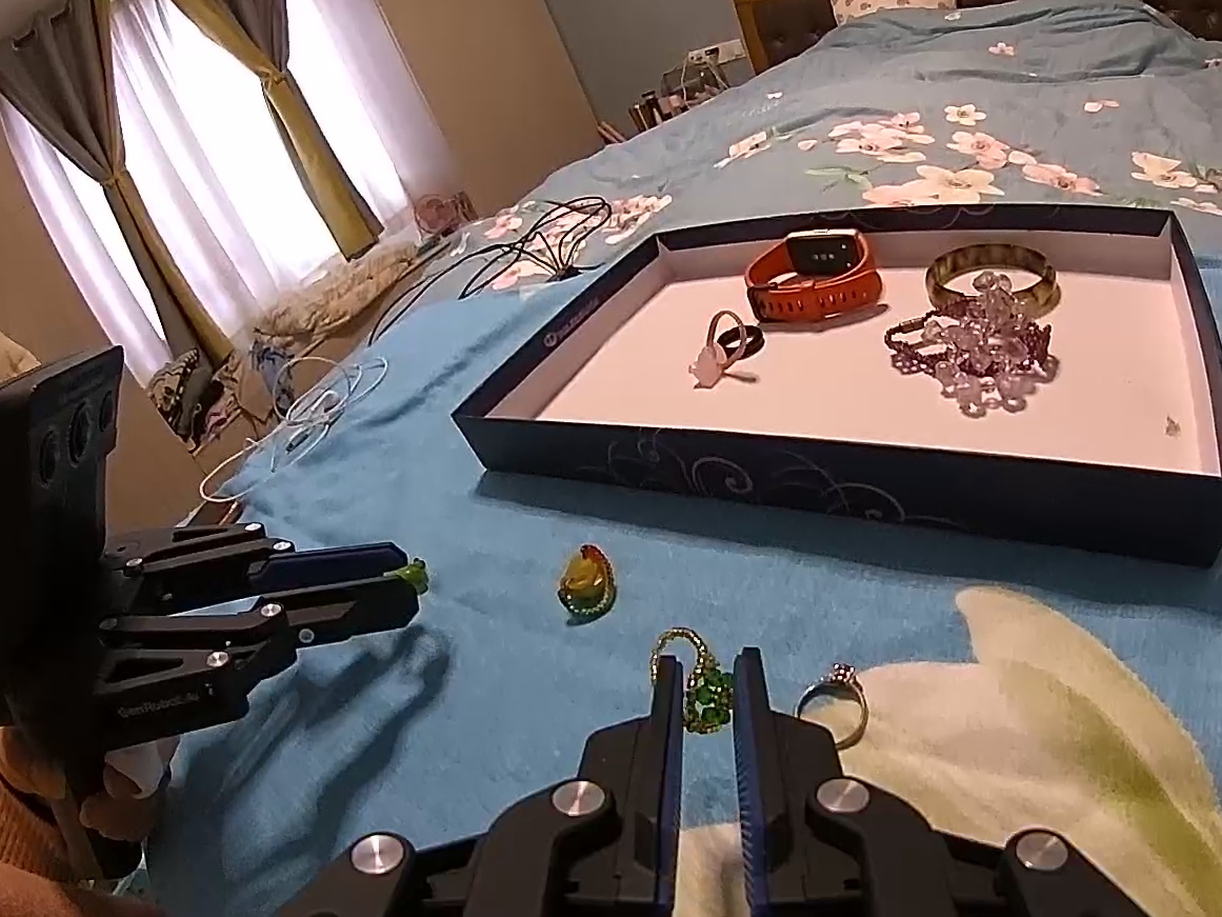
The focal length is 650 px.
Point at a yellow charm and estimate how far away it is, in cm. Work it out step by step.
Location: (587, 581)
Edges: (586, 543), (586, 621)
Apparent size = 621 − 543 = 78 px
Physical size ≈ 2.6 cm
Distance = focal length × physical size ÷ apparent size = 650 × 2.6 ÷ 78 = 21.7 cm
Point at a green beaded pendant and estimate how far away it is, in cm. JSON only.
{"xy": [707, 695], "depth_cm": 12.8}
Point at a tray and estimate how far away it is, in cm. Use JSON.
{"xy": [858, 481], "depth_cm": 18.4}
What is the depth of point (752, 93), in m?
1.39
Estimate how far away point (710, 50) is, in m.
2.10
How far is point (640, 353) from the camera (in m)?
0.33
